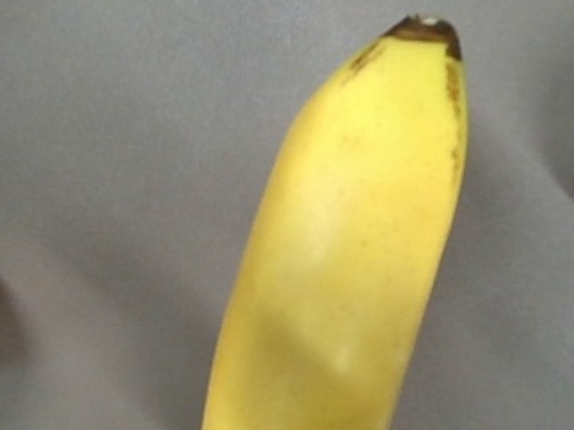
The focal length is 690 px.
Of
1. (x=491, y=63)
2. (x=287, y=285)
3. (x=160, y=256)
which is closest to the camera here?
(x=287, y=285)

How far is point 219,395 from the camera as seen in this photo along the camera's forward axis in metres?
0.129

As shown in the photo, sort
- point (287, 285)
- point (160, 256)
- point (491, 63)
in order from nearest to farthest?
1. point (287, 285)
2. point (491, 63)
3. point (160, 256)

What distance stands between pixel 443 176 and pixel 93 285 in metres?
0.152

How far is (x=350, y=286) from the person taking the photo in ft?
0.394

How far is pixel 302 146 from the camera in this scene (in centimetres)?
12.7

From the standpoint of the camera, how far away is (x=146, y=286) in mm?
236

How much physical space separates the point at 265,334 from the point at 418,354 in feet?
0.381

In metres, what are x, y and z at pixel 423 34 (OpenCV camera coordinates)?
(0.025, -0.033, 0.129)

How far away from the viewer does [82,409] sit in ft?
0.810

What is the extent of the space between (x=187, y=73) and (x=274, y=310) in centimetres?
12.0

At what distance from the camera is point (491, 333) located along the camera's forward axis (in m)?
0.222

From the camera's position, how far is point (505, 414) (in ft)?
0.739

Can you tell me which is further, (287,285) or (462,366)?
(462,366)

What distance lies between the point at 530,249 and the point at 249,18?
11.4cm

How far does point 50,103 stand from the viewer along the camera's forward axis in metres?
0.231

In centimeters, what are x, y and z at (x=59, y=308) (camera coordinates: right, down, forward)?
(-7.9, 3.3, 24.2)

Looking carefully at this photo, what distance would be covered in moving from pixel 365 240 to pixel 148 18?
0.134 meters

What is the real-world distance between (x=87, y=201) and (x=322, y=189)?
0.438 feet

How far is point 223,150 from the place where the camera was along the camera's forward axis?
0.737 feet

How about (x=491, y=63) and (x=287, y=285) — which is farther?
(x=491, y=63)

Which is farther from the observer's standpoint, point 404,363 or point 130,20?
point 130,20

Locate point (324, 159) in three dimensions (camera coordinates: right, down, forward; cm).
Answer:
(0.7, -1.0, 12.3)
